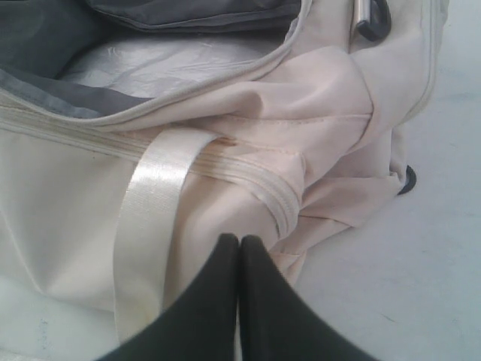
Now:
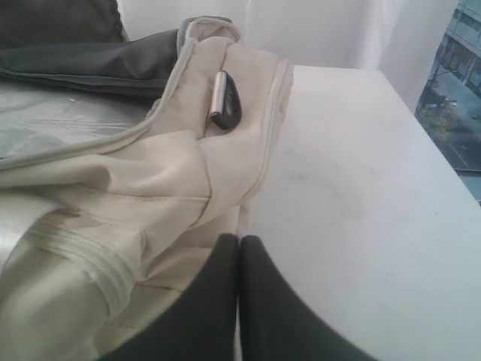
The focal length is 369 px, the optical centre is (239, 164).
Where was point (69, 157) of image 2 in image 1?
[220, 87]
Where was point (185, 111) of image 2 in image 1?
[326, 27]
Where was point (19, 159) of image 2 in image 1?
[177, 94]
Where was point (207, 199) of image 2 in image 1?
[368, 116]
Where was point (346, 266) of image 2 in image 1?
out of view
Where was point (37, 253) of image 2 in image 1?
[205, 180]
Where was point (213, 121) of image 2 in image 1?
[360, 33]
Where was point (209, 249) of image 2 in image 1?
[363, 179]
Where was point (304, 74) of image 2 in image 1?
out of view
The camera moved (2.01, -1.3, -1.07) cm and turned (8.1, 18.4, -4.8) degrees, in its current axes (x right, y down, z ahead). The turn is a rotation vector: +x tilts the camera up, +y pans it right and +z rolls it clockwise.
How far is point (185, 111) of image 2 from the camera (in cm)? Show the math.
In image 1: (326, 27)
Lens distortion: small
Without the rotation = (326, 27) rotated by (-8.1, -18.4, 4.8) degrees = (213, 89)
Disparity in x = 213 - 185 = 28 px
Pixels from centre = 213 - 239 = -26 px
Depth = (focal length · move right - pixels from centre · move ahead) / disparity = (369 · 2.01 - (-26) · (-1.07)) / 28 = (741.69 - 27.82) / 28 = 713.87 / 28 = 25.5 cm
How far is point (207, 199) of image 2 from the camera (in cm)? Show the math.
In image 1: (368, 116)
Lens distortion: small
Without the rotation = (368, 116) rotated by (-8.1, -18.4, 4.8) degrees = (245, 175)
Disparity in x = 245 - 207 = 38 px
Pixels from centre = 245 - 239 = 6 px
Depth = (focal length · move right - pixels from centre · move ahead) / disparity = (369 · 2.01 - 6 · (-1.07)) / 38 = (741.69 - (-6.42)) / 38 = 748.11 / 38 = 19.7 cm
